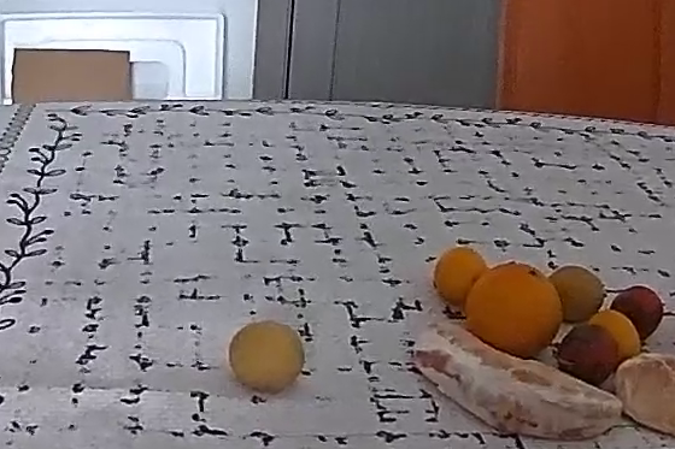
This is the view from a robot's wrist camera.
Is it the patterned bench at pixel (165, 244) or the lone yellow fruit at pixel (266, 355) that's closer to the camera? lone yellow fruit
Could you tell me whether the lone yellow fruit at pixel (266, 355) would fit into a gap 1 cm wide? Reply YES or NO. NO
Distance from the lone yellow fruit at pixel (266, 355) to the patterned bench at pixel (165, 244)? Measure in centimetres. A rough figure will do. 12
